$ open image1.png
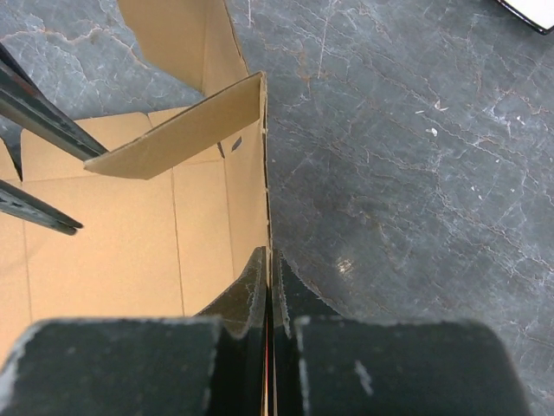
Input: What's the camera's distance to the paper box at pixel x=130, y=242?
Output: About 0.335 m.
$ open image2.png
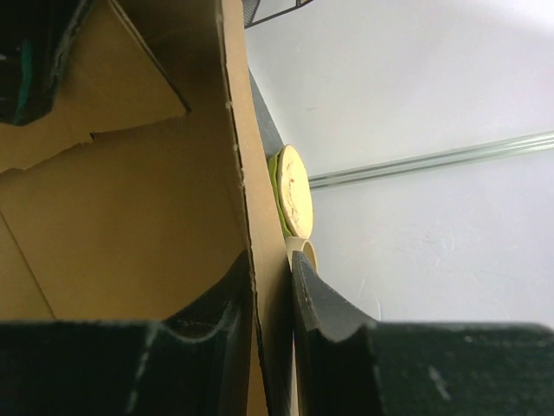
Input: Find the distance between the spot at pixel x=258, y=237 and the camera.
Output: About 0.111 m.
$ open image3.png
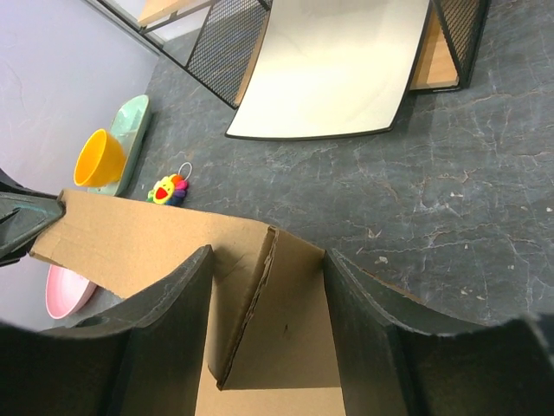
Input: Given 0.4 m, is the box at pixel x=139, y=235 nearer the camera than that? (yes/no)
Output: Yes
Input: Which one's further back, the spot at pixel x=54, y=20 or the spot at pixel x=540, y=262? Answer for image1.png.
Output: The spot at pixel x=54, y=20 is further.
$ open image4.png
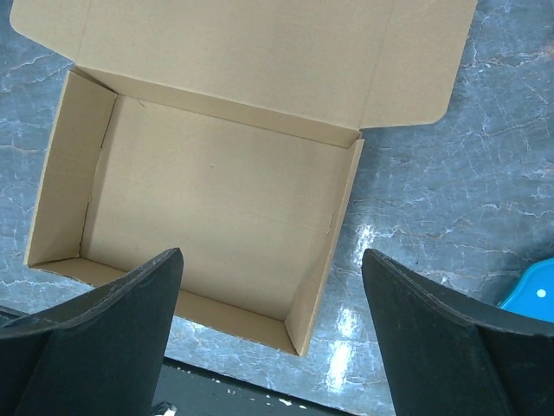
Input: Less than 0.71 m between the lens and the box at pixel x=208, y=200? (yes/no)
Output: Yes
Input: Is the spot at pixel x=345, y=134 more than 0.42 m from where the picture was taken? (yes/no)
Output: No
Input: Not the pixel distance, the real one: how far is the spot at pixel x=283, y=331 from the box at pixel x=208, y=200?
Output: Approximately 0.145 m.
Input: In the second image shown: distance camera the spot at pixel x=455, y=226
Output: About 0.694 m.
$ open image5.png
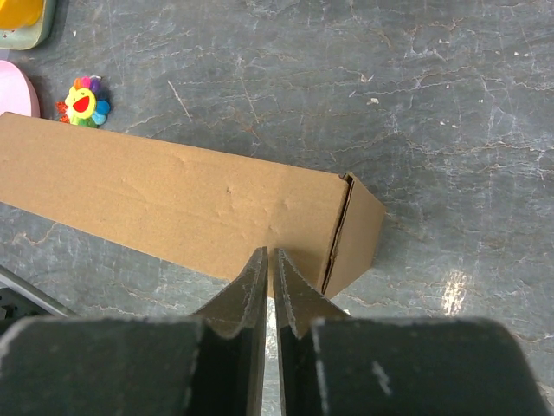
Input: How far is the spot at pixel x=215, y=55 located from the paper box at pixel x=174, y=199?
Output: Roughly 0.280 m in a straight line.
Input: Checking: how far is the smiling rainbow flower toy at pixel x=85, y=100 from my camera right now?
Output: About 0.450 m from the camera.
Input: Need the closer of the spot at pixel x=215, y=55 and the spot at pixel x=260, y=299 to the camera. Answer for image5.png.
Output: The spot at pixel x=260, y=299.
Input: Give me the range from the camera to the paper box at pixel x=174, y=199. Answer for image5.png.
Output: The paper box at pixel x=174, y=199 sits about 0.177 m away.
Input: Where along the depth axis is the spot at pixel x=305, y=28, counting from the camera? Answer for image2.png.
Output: 0.617 m, roughly.
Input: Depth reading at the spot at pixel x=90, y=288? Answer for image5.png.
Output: The spot at pixel x=90, y=288 sits about 0.452 m away.
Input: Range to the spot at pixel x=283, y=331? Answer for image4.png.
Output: The spot at pixel x=283, y=331 sits about 0.310 m away.
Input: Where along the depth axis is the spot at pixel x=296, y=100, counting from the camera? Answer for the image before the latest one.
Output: Close to 0.266 m.
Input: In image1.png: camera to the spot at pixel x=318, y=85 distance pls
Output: Roughly 0.335 m.
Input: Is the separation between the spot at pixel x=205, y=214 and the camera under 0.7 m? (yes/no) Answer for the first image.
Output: Yes
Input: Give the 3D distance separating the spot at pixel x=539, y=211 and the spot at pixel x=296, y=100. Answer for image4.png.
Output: 0.237 m or so.
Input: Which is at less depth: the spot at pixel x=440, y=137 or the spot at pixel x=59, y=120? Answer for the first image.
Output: It's the spot at pixel x=59, y=120.
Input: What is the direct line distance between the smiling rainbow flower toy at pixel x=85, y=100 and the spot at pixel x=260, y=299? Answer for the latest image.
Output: Just about 0.470 m.
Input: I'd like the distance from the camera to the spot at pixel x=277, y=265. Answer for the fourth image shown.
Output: Roughly 0.331 m.
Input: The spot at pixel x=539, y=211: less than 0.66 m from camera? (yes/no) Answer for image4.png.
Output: Yes
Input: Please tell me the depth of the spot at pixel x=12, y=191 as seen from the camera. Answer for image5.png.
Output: Around 0.217 m.
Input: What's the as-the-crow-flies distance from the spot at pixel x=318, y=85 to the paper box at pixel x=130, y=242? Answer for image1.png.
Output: It's about 0.243 m.
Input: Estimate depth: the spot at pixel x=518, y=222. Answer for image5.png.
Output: It's 0.273 m away.
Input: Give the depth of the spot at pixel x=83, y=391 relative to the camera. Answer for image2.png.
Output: Around 0.030 m.
